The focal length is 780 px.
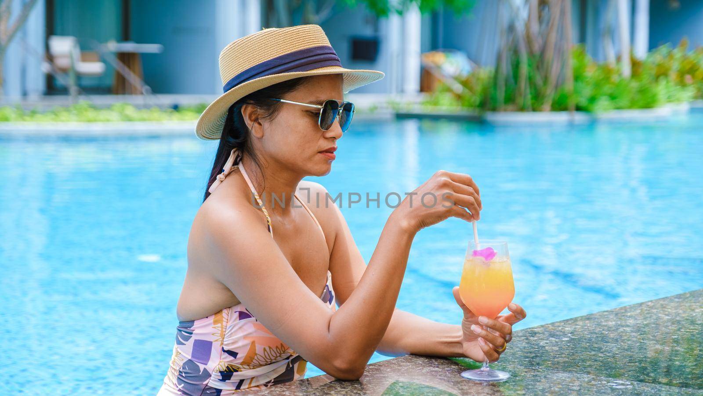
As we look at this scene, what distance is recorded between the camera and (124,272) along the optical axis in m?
5.27

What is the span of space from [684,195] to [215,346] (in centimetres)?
686

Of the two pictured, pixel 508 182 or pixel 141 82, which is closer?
pixel 508 182

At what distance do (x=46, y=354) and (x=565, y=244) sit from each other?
3.69 m

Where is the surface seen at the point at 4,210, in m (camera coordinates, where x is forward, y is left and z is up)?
(7.06, 3.14, -0.11)

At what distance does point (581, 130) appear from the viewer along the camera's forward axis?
1396 centimetres

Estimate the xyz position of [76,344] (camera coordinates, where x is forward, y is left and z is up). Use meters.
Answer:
(4.04, 1.42, -0.76)

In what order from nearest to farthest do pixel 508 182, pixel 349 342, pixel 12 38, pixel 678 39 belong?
1. pixel 349 342
2. pixel 508 182
3. pixel 12 38
4. pixel 678 39

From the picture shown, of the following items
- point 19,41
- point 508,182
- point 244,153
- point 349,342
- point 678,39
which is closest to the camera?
point 349,342

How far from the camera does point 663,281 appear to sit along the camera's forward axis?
494 cm

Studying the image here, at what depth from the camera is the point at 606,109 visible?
15.8 metres

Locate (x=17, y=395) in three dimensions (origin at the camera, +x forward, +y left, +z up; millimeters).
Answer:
(3459, 1480, -876)

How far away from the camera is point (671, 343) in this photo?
2.18 m

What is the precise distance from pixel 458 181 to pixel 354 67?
20.2 m

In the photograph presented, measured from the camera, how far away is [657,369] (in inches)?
76.7

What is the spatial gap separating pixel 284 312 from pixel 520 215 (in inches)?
212

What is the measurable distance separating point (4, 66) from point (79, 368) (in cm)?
1328

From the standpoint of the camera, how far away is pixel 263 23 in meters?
19.9

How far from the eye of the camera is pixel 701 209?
7078 mm

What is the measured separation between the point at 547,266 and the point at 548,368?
3.49 metres

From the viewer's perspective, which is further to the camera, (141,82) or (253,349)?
(141,82)

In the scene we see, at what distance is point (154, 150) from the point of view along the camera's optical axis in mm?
11211
